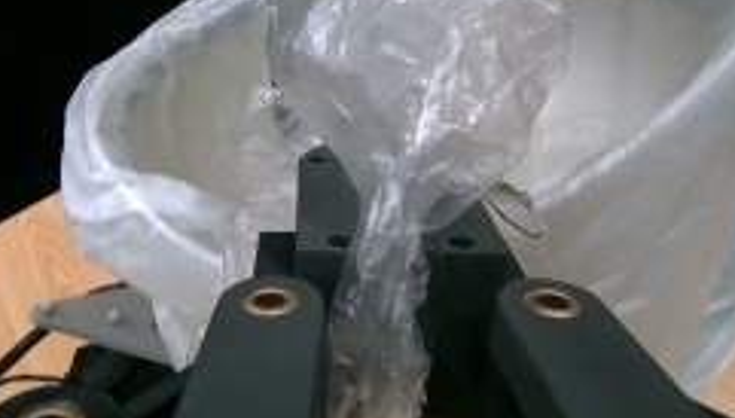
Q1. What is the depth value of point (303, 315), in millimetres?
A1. The depth is 70 millimetres.

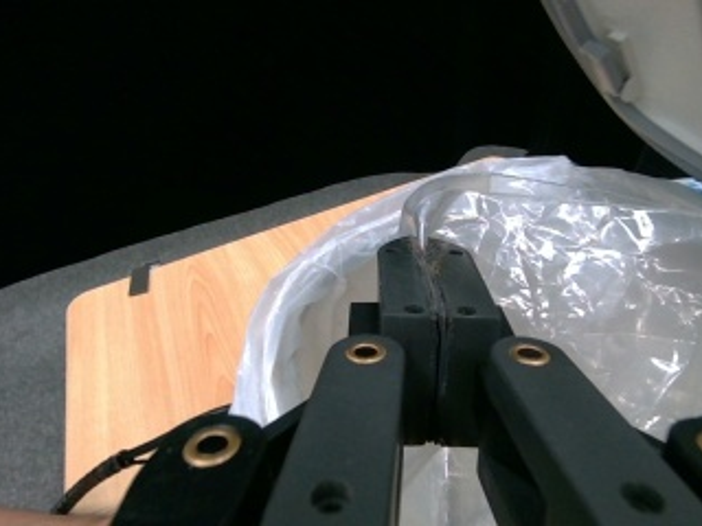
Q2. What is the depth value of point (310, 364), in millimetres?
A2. The depth is 197 millimetres.

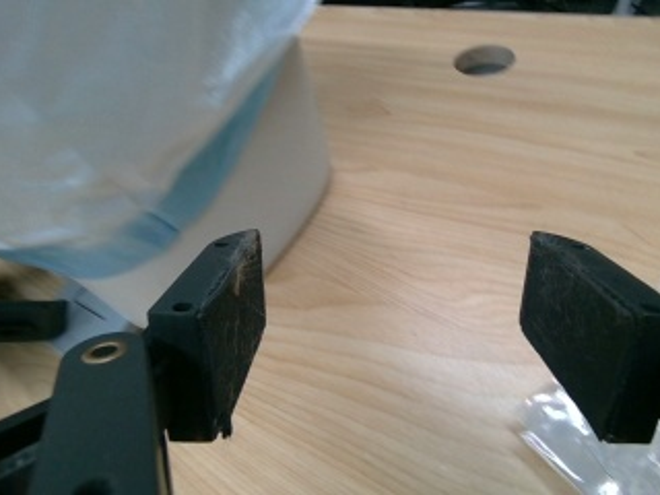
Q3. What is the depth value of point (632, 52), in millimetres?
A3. The depth is 327 millimetres.

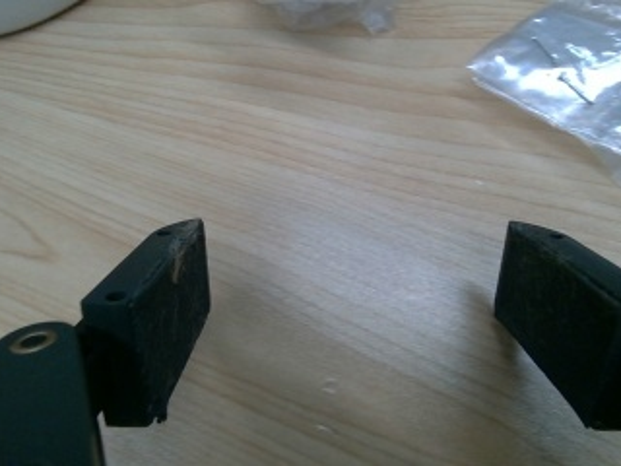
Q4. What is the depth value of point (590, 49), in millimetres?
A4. The depth is 131 millimetres.

